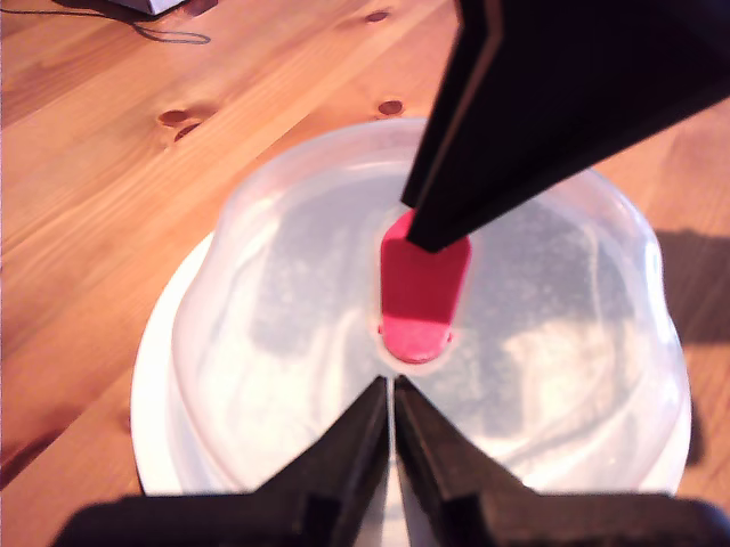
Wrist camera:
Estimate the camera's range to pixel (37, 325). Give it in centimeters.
around 23.0 cm
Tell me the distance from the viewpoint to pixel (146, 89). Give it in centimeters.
around 33.3 cm
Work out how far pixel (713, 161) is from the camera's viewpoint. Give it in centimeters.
around 28.4 cm
